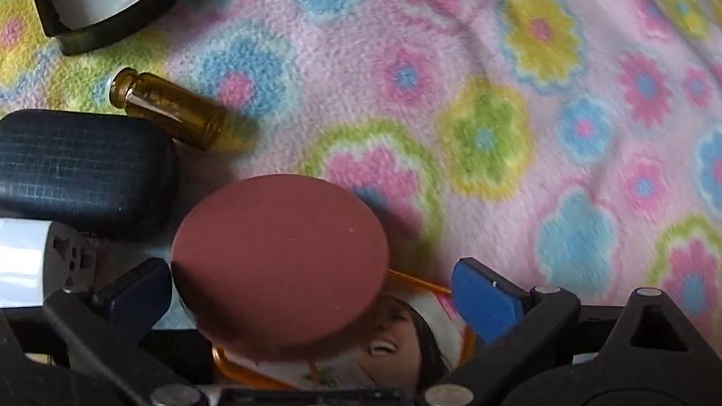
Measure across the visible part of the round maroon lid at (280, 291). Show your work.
Real size ≈ 5.7 cm
Edges: (278, 174), (282, 358)
Size in pixels = √((282 - 278)² + (358 - 174)²) = 184 px
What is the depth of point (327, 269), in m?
0.13
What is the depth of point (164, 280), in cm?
12.0
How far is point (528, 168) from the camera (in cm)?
19.6
